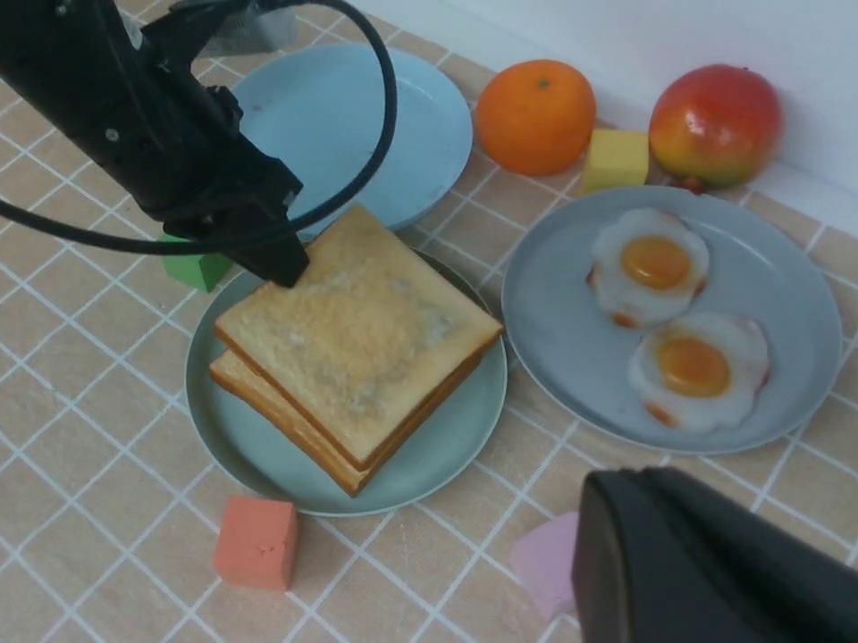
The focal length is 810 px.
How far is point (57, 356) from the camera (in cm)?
52.6
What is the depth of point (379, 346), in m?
0.452
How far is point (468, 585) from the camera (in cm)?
42.1
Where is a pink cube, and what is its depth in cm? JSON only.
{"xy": [539, 556], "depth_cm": 39.2}
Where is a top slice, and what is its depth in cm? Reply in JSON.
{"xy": [356, 338], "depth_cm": 45.6}
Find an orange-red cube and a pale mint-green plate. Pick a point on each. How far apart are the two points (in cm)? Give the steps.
Orange-red cube: at (256, 541), depth ≈ 40.9 cm
Pale mint-green plate: at (253, 452), depth ≈ 47.2 cm
Gap across the image ≈ 3.6 cm
Depth gap = 47.2 - 40.9 = 6.3 cm
Distance = sqrt(gap across the image^2 + depth gap^2) = sqrt(3.6^2 + 6.3^2) = 7.3 cm
